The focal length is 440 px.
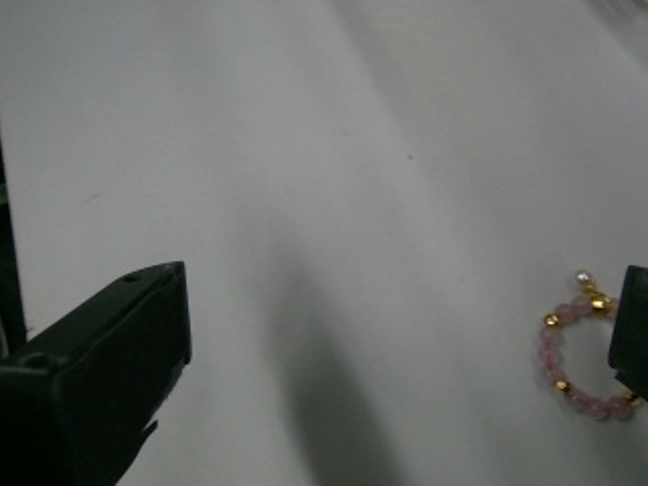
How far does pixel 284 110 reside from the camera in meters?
0.148

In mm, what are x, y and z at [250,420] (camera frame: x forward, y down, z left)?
(120, 48, 20)

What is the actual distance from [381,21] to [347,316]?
10.1cm

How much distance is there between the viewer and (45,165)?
171 millimetres

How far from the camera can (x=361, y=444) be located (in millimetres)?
111

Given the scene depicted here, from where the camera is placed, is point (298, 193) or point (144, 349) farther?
point (298, 193)

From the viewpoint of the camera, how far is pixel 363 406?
11.3 cm

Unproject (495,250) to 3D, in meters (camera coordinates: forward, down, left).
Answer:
(0.115, 0.002, -0.046)

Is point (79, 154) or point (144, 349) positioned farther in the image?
point (79, 154)

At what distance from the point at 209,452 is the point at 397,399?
0.053m

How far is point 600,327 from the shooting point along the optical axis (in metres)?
0.103

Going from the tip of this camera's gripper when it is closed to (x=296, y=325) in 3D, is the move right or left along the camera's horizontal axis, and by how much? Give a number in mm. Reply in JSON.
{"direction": "left", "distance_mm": 24}

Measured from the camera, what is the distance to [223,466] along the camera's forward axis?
0.119m

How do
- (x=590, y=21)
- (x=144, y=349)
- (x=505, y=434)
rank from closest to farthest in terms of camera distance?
1. (x=144, y=349)
2. (x=505, y=434)
3. (x=590, y=21)

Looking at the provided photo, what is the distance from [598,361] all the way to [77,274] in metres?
0.156

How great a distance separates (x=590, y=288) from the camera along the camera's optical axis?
0.106 metres

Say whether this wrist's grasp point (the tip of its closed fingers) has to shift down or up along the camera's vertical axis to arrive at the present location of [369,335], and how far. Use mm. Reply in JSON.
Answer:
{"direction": "down", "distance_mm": 18}

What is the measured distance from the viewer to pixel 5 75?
0.638 ft

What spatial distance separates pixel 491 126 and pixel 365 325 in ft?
0.224

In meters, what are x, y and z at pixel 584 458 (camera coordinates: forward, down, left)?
(0.096, 0.049, -0.059)

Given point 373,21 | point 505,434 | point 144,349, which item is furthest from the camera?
point 373,21

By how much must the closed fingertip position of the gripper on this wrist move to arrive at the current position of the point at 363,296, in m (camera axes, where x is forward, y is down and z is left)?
(0.010, 0.008, 0.005)

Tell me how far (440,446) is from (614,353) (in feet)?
0.152

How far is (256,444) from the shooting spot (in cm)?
11.8

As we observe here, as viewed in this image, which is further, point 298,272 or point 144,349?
point 298,272

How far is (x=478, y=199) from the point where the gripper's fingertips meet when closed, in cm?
3.4

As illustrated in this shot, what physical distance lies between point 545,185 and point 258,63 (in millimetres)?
105
